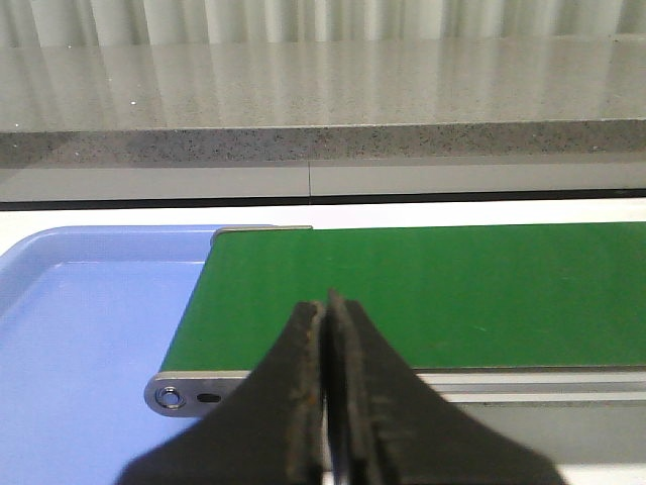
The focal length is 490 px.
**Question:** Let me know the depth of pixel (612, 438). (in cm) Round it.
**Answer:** 28

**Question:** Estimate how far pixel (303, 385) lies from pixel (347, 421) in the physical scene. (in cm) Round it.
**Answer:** 1

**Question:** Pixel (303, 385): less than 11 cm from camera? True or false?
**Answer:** True.

